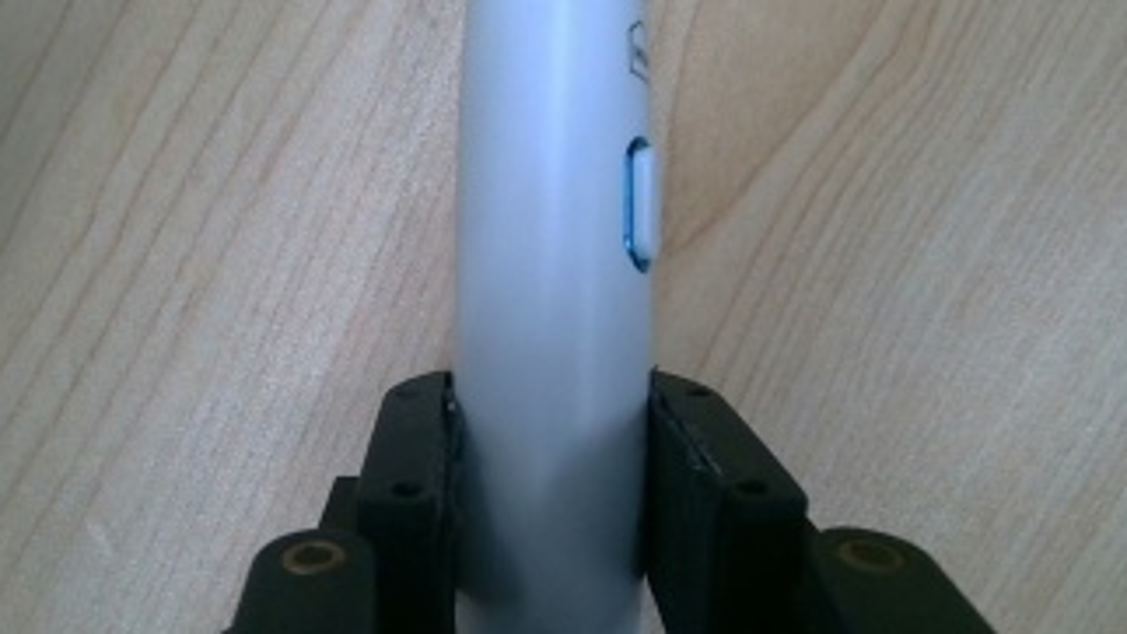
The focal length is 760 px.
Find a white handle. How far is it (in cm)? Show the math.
Position in the image: (551, 288)
Endpoints: (456, 389), (644, 394)
Apparent size = √((644 − 456)² + (394 − 389)²) = 188 px
Real size ≈ 2.2 cm
Depth = focal length × real size / apparent size = 760 × 2.2 / 188 = 8.9 cm
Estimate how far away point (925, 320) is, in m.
0.111
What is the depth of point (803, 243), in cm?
11.0
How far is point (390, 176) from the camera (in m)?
0.110
